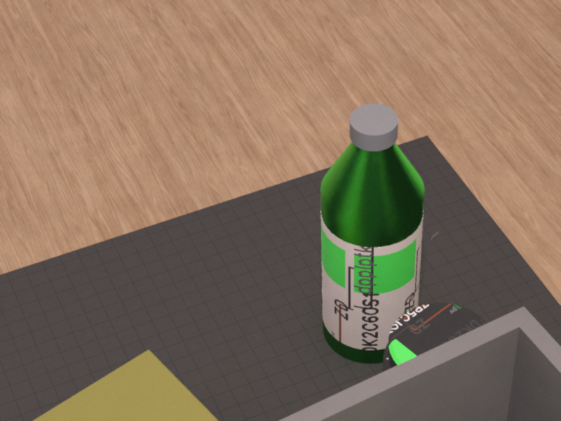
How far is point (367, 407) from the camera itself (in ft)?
2.299

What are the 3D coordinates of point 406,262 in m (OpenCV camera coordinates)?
(0.082, 0.034, 0.932)

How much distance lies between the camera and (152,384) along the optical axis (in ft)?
2.973

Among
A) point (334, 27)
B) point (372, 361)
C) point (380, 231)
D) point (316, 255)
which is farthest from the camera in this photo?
point (334, 27)

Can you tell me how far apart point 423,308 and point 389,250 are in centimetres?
4.9

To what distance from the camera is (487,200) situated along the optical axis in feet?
7.895

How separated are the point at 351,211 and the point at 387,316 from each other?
98 mm

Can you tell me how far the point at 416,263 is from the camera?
94.7cm

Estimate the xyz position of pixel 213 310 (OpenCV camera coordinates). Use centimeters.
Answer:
(-4.9, 7.3, 103.2)

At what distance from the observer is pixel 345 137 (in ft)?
8.300

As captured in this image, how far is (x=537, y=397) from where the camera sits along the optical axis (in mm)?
737

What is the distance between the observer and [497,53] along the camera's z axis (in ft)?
8.811

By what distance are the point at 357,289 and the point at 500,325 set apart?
0.732 feet

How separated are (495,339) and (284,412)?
0.276 metres

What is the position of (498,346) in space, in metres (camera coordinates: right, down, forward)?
(0.111, 0.069, 0.727)

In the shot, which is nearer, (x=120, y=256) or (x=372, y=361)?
(x=372, y=361)

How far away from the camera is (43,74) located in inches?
105.65

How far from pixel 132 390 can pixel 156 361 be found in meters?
0.027

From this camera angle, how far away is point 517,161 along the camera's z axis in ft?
8.110

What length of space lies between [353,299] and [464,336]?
0.759 ft

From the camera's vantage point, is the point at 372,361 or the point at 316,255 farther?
the point at 316,255

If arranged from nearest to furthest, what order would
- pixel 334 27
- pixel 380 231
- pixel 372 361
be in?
pixel 380 231, pixel 372 361, pixel 334 27
